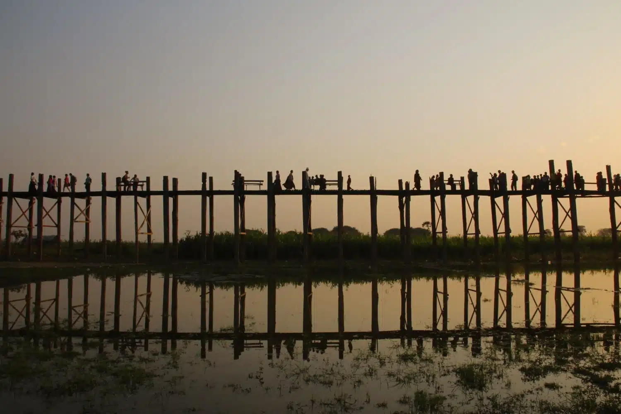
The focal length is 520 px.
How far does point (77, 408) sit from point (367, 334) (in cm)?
596

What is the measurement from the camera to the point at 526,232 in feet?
86.9

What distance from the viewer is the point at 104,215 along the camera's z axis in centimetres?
2573

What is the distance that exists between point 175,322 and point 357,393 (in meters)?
6.21

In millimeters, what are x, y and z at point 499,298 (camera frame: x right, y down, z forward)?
(5550, 2687, 15164)

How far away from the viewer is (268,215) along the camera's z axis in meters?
24.1

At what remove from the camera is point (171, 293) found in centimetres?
1653

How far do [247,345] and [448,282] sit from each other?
11.7m

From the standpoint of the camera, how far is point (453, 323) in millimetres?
11758

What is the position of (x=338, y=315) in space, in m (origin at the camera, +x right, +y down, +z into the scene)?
(0.71, 2.70, 12.90)

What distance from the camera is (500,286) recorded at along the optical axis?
58.6ft

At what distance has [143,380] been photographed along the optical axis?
7449mm

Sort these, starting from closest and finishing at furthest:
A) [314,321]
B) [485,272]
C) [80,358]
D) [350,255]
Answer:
[80,358] → [314,321] → [485,272] → [350,255]

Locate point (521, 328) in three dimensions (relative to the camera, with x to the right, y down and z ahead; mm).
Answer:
(4509, 2606, 11062)

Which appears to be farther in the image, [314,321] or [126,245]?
[126,245]

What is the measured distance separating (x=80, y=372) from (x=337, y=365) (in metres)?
3.94

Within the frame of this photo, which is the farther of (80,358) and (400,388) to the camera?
(80,358)

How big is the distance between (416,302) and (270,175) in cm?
1143

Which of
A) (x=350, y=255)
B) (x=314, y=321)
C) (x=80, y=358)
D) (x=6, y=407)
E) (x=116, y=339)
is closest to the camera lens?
(x=6, y=407)

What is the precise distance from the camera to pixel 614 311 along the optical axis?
1316 centimetres

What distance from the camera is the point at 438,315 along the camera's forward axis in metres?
12.8

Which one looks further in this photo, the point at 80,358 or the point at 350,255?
the point at 350,255

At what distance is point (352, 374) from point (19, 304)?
34.9 ft
